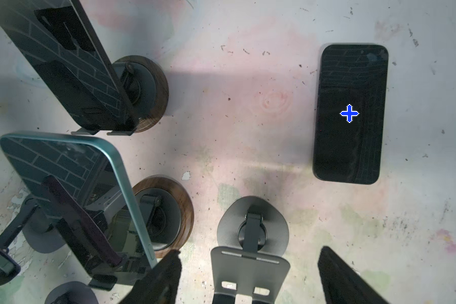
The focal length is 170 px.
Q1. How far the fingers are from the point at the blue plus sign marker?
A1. 18.7 cm

